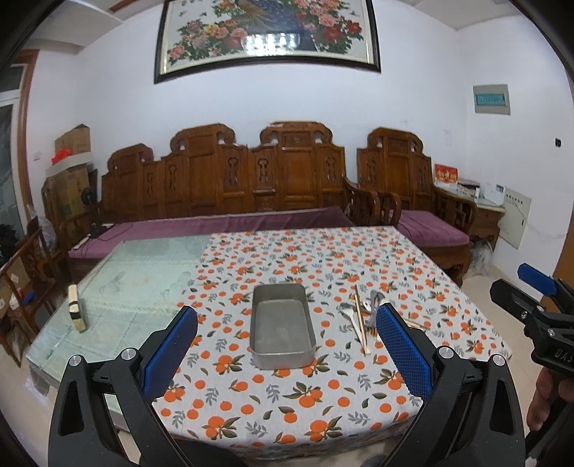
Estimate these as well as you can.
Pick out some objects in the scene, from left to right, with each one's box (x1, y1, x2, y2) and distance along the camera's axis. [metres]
- wooden sofa: [59, 122, 381, 281]; 1.498 m
- rectangular metal tray: [250, 283, 316, 370]; 0.448 m
- wooden sofa: [357, 128, 476, 286]; 1.511 m
- wooden armchair: [357, 128, 476, 234]; 1.505 m

